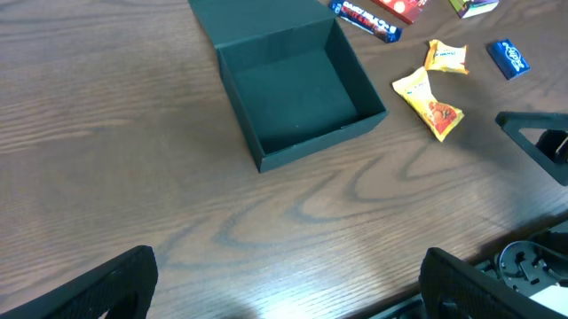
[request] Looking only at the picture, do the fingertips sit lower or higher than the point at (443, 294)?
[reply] Higher.
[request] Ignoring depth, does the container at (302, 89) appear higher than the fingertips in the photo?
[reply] Yes.
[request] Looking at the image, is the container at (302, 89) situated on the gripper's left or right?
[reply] Right.
